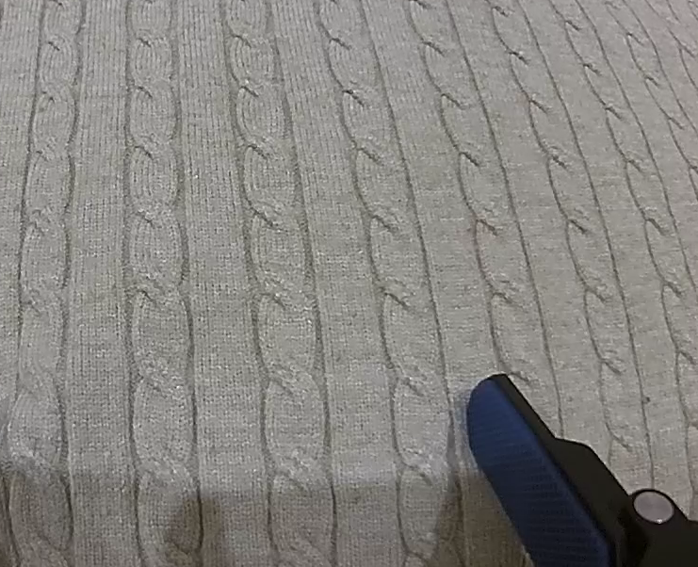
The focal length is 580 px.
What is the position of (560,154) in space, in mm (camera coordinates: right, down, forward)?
(60, -34, 152)

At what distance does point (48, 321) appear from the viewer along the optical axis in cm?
11.2

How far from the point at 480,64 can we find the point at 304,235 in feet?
0.252

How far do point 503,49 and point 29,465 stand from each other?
0.168m

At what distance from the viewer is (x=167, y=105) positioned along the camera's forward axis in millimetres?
137

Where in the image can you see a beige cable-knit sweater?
(229,137)

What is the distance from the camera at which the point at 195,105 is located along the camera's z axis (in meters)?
0.139

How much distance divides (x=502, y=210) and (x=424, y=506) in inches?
2.88

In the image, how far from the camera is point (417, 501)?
0.377 ft

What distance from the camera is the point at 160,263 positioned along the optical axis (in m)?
0.122

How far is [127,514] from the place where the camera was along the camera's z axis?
10.3 centimetres

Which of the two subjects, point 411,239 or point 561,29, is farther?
point 561,29

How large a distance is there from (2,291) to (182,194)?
4.8 centimetres

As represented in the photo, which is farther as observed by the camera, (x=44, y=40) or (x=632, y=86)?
(x=632, y=86)

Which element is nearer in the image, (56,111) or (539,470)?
(539,470)

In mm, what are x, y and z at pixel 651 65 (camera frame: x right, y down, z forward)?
(111, -71, 175)

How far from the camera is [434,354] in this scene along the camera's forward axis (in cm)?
12.6

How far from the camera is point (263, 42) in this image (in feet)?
0.498
